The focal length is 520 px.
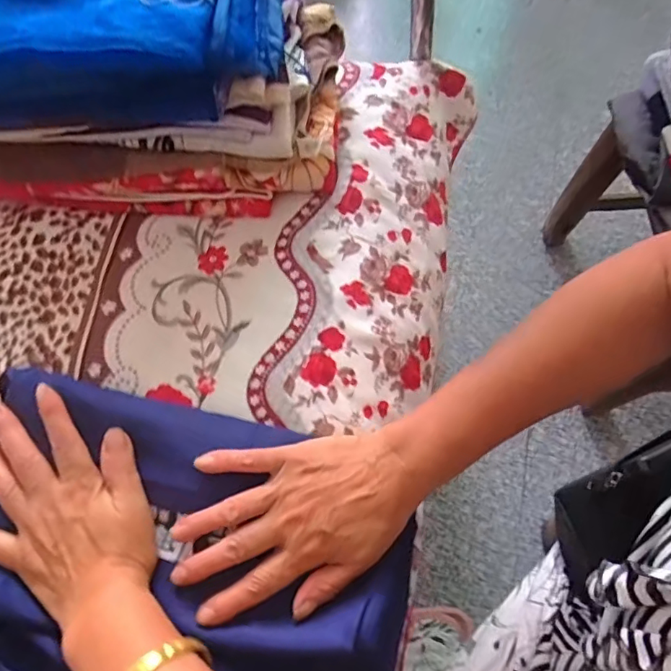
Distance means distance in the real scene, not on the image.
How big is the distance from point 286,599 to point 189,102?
0.339m

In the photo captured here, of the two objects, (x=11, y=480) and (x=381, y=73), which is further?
(x=381, y=73)

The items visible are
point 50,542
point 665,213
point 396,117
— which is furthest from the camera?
point 665,213

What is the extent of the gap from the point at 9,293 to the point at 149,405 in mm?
161

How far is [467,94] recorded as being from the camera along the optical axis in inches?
19.87

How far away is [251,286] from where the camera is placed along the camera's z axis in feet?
1.370

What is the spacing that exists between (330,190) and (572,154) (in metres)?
0.767

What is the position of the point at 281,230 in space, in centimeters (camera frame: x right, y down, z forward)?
(-4.2, -8.2, 43.3)

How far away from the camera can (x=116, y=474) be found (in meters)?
0.347

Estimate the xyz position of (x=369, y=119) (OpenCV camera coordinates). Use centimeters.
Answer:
(3.1, -18.0, 46.3)

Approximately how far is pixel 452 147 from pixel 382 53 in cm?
86.1

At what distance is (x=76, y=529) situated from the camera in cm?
33.1

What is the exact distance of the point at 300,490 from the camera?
32.2 cm

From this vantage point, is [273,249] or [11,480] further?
[273,249]

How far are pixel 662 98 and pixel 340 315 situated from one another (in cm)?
50.1

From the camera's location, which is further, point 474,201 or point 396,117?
point 474,201

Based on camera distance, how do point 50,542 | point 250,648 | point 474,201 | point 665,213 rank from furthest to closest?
point 474,201
point 665,213
point 50,542
point 250,648

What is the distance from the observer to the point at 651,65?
62.6cm

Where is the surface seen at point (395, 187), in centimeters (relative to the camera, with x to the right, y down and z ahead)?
(5.2, -12.0, 44.4)

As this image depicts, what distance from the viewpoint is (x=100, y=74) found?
384mm

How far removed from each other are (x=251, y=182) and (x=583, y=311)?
0.268 meters

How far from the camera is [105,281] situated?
0.434m

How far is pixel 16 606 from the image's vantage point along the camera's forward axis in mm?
329
